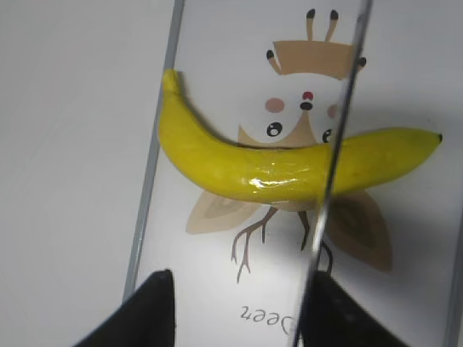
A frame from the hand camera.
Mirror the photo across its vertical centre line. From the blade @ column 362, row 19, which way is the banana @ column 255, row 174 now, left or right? right
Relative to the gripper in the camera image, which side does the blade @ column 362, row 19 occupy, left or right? right
